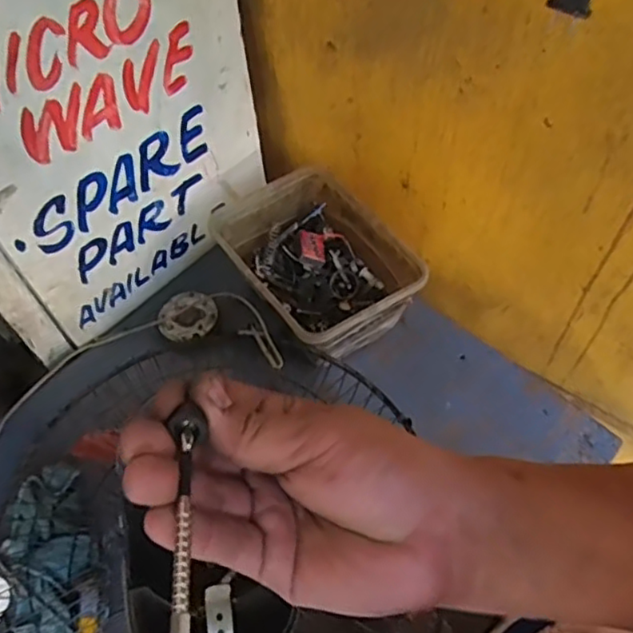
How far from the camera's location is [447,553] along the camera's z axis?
0.260m

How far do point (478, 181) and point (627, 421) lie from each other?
0.501 m

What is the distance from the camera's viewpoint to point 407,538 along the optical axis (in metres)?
0.255

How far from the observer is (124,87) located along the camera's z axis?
2.476 feet

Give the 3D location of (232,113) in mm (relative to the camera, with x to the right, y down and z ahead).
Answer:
(-123, -295, 920)

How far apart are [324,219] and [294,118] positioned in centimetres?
16.1

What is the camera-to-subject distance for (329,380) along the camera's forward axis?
2.723ft

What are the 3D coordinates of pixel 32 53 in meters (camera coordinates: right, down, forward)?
(-0.290, -0.269, 0.646)

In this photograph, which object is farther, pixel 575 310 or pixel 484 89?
pixel 575 310

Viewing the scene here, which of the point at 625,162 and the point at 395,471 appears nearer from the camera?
the point at 395,471

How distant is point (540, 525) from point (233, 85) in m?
0.776

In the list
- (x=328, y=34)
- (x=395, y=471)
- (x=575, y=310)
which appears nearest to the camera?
(x=395, y=471)

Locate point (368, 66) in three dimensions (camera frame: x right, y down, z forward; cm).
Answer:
(6.8, -32.3, 81.7)

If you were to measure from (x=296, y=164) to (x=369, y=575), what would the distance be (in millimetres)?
865

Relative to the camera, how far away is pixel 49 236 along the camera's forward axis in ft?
2.614

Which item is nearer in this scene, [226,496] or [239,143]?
[226,496]

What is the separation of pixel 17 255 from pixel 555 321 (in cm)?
75.9

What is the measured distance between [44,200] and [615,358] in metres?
0.821

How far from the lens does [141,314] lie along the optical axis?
1.017m

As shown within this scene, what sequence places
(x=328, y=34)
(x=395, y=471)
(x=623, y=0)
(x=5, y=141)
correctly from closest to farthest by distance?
1. (x=395, y=471)
2. (x=623, y=0)
3. (x=5, y=141)
4. (x=328, y=34)

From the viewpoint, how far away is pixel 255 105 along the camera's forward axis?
0.988 metres

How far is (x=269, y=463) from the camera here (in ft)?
0.842

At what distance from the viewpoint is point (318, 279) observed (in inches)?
36.19
